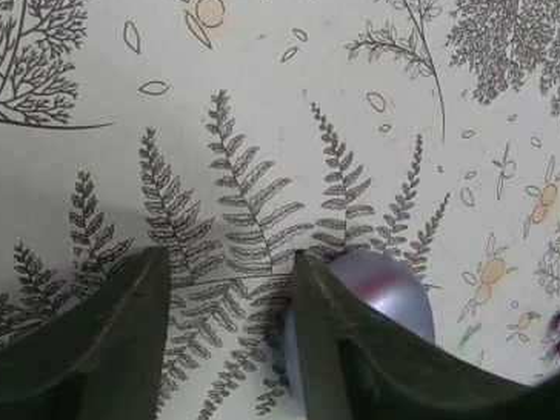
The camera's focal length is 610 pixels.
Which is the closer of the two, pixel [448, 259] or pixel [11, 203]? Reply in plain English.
Of pixel [11, 203] and pixel [448, 259], the one nearer the lens is pixel [11, 203].
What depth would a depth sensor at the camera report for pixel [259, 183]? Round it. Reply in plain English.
From the lens, pixel [259, 183] is about 0.16 m away.
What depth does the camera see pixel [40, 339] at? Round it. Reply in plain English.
Along the camera's viewing axis, pixel [40, 339] is 0.09 m out.
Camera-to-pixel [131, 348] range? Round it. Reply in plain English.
Measured from the camera, pixel [131, 348] is 0.10 m away.
